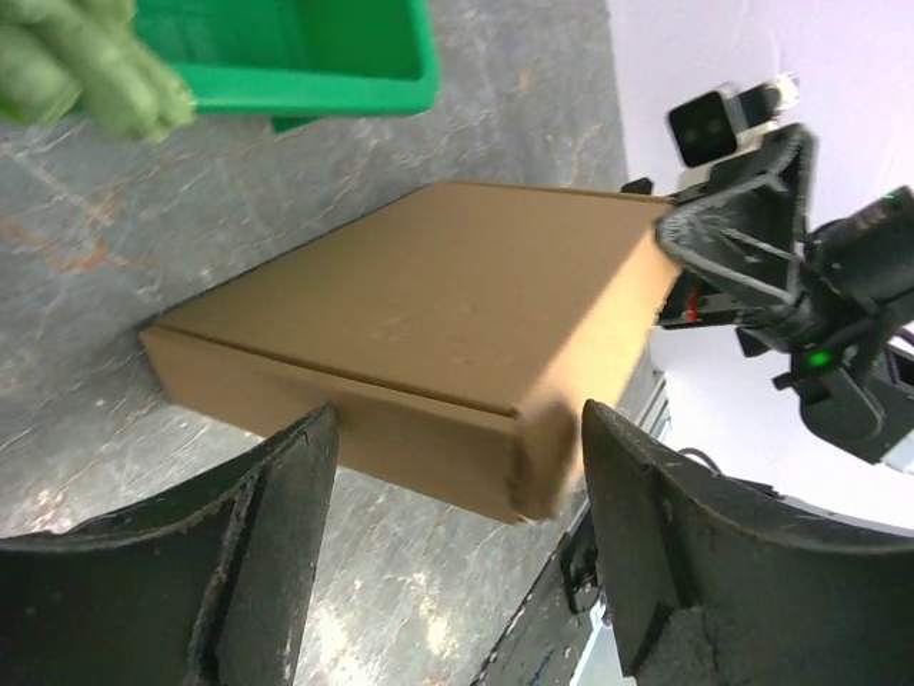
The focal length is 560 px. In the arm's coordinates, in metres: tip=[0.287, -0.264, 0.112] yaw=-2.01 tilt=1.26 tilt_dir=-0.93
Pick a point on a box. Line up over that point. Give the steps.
Box: at (459, 320)
Spot straight below the gripper: (456, 417)
Gap right in the image ~ 0.011 m
Gap up in the image ~ 0.028 m
Image right, in the arm's axes = (cos(yaw), sin(yaw)) = (cos(-2.01), sin(-2.01)) = (-0.425, -0.905)
Image up, in the arm's axes = (-sin(yaw), cos(yaw)) = (0.905, -0.425)
Move = gap right * image right + gap up * image up = 0.011 * (-0.425, -0.905) + 0.028 * (0.905, -0.425) = (0.021, -0.022) m
New position = tip + move = (0.287, -0.264) + (0.021, -0.022) = (0.308, -0.286) m
Length of the move = sqrt(0.021**2 + (-0.022)**2) = 0.030 m
Lined up already (within 0.02 m)? 0.030 >= 0.02, so no
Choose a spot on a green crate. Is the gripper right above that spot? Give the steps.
Green crate: at (293, 60)
Spot straight below the gripper: (456, 417)
Gap right in the image ~ 0.021 m, ignoring height (the point only appears left of the landing spot because of the viewpoint)
Gap up in the image ~ 0.153 m
Image right, in the arm's axes = (cos(yaw), sin(yaw)) = (cos(-2.01), sin(-2.01)) = (-0.425, -0.905)
Image up, in the arm's axes = (-sin(yaw), cos(yaw)) = (0.905, -0.425)
Move = gap right * image right + gap up * image up = 0.021 * (-0.425, -0.905) + 0.153 * (0.905, -0.425) = (0.130, -0.084) m
New position = tip + move = (0.287, -0.264) + (0.130, -0.084) = (0.417, -0.348) m
Length of the move = sqrt(0.130**2 + (-0.084)**2) = 0.155 m
Lined up (within 0.02 m)? 0.155 >= 0.02, so no
